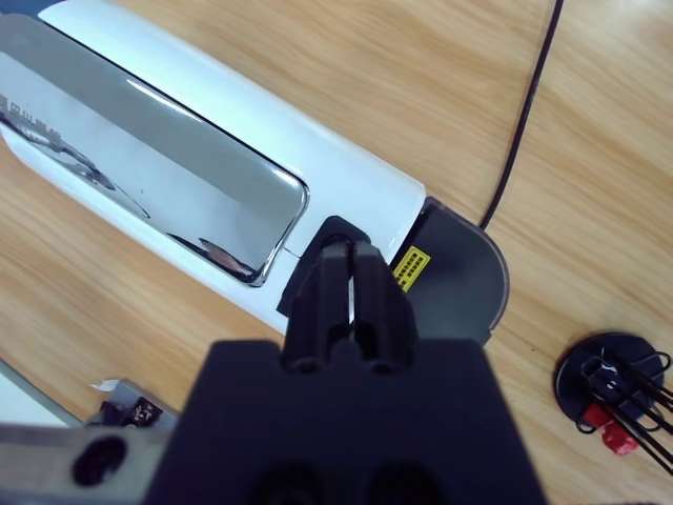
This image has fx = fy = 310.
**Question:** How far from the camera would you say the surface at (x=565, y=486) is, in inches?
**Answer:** 14.2 inches.

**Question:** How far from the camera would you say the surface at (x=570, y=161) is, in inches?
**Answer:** 12.1 inches.

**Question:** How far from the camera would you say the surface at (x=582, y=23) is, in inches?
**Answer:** 11.2 inches.

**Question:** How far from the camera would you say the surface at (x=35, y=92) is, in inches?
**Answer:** 5.1 inches.

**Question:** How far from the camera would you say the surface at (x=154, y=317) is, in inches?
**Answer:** 15.6 inches.

